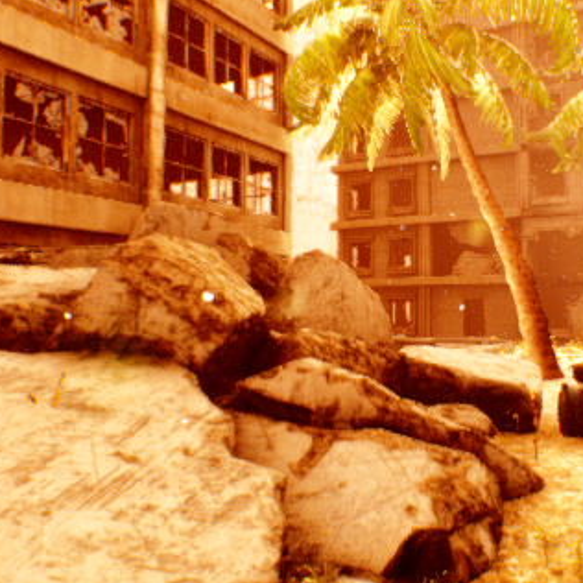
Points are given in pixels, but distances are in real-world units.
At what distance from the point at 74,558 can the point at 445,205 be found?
2752cm

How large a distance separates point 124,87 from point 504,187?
763 inches

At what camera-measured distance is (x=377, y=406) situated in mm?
4862

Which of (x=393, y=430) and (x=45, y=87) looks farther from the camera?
(x=45, y=87)

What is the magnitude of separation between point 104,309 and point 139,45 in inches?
382

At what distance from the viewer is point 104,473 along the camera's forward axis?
3.61 meters

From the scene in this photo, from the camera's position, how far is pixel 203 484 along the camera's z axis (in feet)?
11.4

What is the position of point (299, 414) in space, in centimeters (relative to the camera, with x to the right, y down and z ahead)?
(11, 99, 494)

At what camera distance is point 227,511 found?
3.23 metres

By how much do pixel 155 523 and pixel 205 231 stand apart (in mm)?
5266

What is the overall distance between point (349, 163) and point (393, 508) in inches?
1149

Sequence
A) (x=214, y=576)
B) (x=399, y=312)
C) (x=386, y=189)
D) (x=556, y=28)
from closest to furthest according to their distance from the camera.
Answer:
1. (x=214, y=576)
2. (x=556, y=28)
3. (x=386, y=189)
4. (x=399, y=312)

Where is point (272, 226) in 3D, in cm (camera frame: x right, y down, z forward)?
(-40, -190, 1704)

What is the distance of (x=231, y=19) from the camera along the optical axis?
51.1ft

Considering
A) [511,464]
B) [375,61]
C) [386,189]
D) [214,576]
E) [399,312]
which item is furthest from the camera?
[399,312]

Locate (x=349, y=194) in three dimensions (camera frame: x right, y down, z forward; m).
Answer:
(3.34, -5.29, 31.59)

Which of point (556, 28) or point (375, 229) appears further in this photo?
point (375, 229)

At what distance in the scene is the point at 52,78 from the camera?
11.8m

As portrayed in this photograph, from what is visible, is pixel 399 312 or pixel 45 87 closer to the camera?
pixel 45 87

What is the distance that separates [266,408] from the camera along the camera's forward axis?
16.5 feet

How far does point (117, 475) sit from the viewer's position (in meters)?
3.59

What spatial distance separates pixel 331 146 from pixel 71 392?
33.7 ft

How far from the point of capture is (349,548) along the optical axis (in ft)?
12.2
